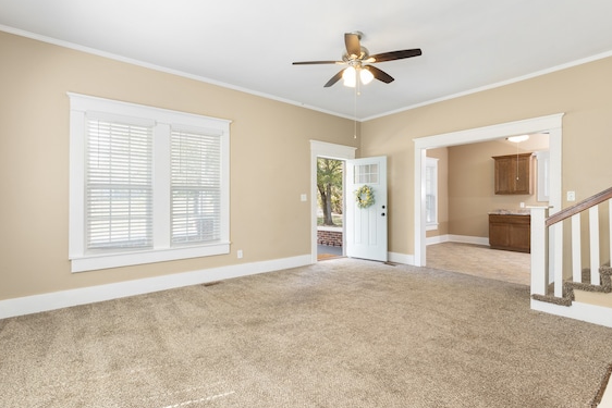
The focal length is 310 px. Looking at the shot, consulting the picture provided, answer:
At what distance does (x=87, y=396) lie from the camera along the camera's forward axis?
1.88 meters

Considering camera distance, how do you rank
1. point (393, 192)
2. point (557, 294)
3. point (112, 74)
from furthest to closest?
point (393, 192), point (112, 74), point (557, 294)

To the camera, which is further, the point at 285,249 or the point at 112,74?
the point at 285,249

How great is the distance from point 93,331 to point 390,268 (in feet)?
13.8

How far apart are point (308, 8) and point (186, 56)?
1.74 m

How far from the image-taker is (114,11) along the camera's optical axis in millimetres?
2851

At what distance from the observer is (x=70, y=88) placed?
3.43 metres

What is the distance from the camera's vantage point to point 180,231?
13.8ft

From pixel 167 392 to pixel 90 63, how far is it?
361cm

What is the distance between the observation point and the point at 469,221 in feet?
27.3

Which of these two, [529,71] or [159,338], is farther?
[529,71]

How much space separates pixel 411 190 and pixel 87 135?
16.1 ft

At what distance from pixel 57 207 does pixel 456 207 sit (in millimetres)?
8745

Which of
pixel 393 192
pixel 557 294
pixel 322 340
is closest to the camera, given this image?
pixel 322 340

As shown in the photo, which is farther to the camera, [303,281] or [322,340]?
[303,281]

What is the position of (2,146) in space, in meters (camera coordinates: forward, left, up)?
(3.12, 3.03, 0.58)

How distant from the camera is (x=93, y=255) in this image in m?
3.55

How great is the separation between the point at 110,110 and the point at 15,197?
1310 millimetres

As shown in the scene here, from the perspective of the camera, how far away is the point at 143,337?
268cm

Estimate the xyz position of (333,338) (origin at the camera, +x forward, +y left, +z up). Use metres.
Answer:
(2.61, -0.24, -1.15)

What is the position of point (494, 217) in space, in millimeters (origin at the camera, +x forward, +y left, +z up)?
(7359, -4629, -319)

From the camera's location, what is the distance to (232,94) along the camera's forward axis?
15.3 feet

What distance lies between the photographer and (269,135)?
5.04 meters
